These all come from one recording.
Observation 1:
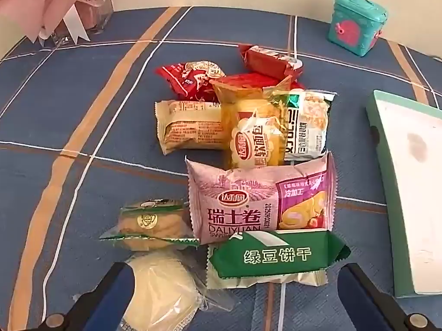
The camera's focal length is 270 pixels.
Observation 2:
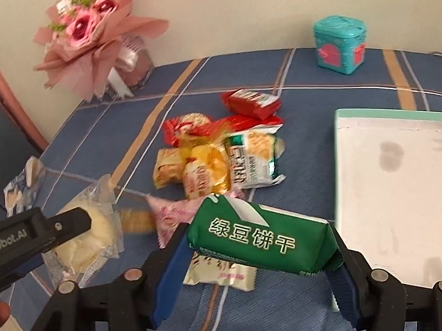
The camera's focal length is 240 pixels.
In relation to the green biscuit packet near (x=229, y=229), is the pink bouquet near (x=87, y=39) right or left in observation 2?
left
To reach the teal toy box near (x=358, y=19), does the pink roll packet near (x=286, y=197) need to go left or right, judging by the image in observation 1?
right
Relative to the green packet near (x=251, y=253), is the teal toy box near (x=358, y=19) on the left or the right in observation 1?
right
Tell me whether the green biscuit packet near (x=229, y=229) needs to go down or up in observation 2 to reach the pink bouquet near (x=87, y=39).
up
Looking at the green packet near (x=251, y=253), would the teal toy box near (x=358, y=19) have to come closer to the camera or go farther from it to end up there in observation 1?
closer
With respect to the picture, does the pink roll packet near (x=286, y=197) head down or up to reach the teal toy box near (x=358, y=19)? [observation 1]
up
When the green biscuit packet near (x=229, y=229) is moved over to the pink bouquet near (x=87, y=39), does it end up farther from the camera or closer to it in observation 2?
farther
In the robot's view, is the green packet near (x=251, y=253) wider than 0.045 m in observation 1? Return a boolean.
false
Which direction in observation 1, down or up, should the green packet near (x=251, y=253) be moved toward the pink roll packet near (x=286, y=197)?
up
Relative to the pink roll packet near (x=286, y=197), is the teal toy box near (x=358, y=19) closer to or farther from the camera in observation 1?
farther
